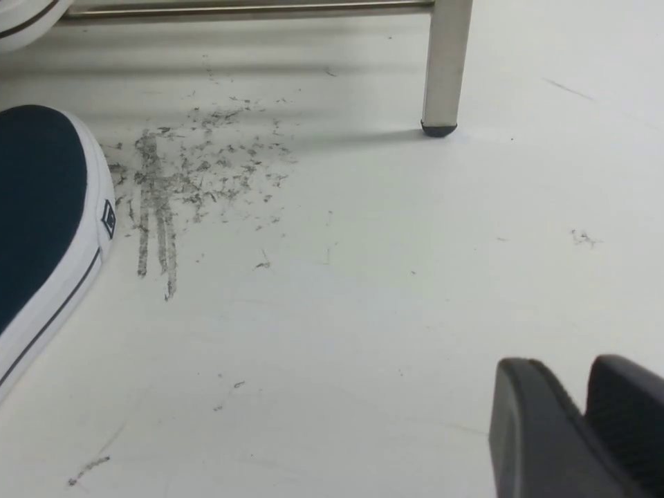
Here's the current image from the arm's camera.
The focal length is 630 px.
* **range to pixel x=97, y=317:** 11.2 inches
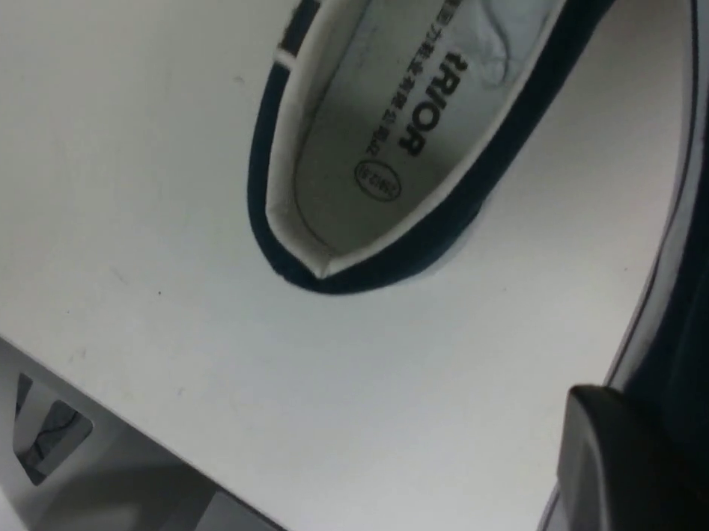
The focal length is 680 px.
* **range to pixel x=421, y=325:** 9.6 inches
